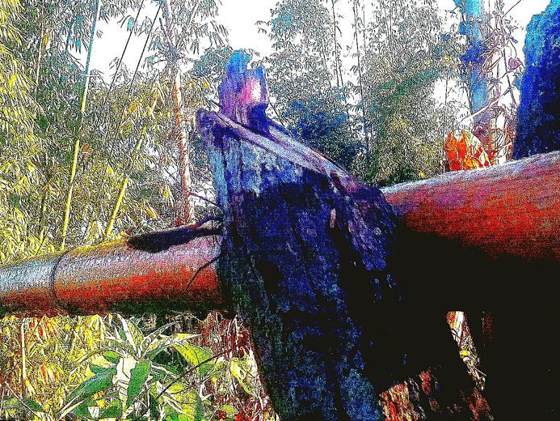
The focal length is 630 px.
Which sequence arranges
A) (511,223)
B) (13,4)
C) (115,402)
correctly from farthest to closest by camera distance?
(13,4), (115,402), (511,223)

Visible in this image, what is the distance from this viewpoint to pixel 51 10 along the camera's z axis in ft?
19.7

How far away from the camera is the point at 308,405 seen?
456 mm

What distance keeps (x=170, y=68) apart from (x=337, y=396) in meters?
6.58

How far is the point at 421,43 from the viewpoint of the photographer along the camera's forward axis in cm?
996

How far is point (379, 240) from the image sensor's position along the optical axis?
1.47ft

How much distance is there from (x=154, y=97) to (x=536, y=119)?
16.8ft

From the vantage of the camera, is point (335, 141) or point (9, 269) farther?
point (335, 141)

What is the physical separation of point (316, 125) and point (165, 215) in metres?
2.93

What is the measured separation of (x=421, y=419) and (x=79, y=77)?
6396mm

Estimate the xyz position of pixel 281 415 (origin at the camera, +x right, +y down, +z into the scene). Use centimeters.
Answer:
(0, 16, 48)

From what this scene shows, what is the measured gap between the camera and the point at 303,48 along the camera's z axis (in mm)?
10341

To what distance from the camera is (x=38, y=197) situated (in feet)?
16.9

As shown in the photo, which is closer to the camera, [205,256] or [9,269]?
[205,256]

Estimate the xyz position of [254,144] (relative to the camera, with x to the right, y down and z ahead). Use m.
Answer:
(-0.02, -0.05, 0.51)

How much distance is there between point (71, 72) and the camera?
624 centimetres

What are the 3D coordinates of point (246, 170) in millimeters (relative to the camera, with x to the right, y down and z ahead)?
(-27, -32, 500)

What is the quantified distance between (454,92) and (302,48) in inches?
98.7

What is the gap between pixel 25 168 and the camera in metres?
4.75

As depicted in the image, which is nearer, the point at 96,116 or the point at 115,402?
the point at 115,402

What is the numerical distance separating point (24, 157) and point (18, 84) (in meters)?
0.56

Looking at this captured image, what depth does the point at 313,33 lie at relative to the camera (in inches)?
405

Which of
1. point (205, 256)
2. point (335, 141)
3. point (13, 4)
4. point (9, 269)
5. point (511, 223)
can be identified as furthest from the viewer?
point (335, 141)
